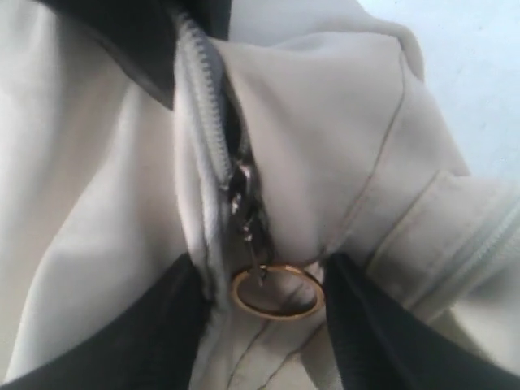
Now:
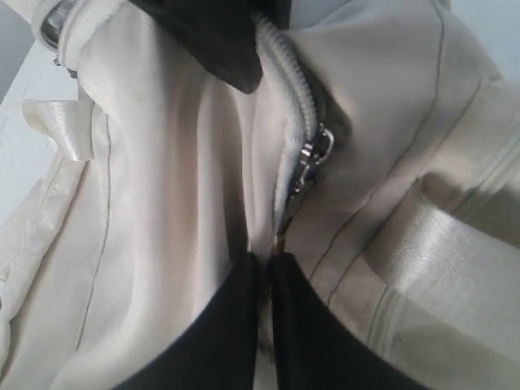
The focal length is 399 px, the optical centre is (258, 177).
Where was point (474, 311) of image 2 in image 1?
out of view
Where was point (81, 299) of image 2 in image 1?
out of view
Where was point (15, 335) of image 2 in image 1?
out of view
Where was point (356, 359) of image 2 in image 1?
on the gripper
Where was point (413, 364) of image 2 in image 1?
out of view
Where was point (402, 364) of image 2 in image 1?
out of view
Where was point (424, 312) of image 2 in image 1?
out of view
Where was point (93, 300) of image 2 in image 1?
out of view
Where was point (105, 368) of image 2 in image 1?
out of view
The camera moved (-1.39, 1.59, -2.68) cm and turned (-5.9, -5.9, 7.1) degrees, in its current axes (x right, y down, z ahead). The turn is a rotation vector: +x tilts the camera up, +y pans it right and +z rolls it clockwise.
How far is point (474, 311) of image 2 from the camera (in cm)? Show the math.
In image 1: out of view, so can't triangulate
Estimated depth ≈ 13.6 cm
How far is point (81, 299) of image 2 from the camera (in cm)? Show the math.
In image 1: out of view, so can't triangulate
Estimated depth ≈ 24.2 cm
